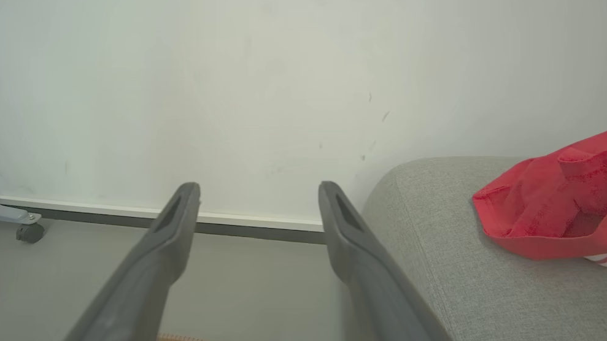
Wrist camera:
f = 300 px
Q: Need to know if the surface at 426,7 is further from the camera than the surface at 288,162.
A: Nope
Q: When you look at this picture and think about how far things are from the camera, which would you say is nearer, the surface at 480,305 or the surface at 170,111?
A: surface at 480,305
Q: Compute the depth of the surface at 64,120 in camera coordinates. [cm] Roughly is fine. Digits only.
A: 66
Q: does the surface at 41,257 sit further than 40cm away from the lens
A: Yep
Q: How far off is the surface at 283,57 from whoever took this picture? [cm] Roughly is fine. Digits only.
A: 56
